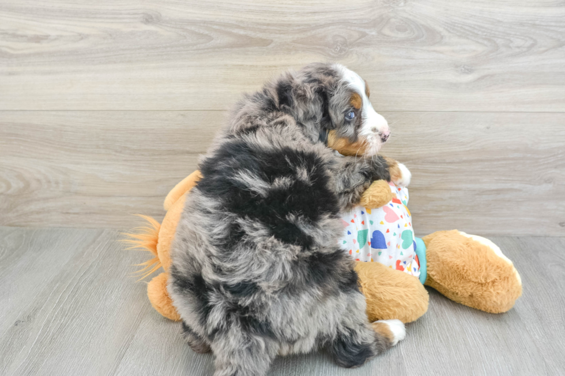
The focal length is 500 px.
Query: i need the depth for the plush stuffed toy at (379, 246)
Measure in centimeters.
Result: 51.6 cm
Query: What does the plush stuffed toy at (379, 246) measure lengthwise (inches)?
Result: 16.5 in
